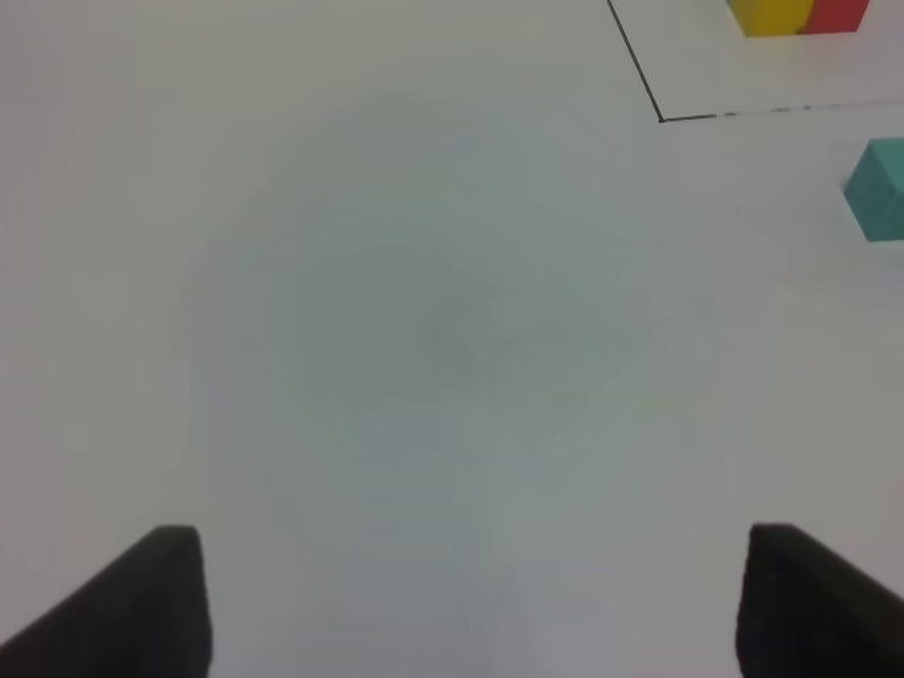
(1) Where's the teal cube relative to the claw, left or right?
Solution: right
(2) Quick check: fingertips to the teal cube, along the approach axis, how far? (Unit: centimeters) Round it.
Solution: 35 cm
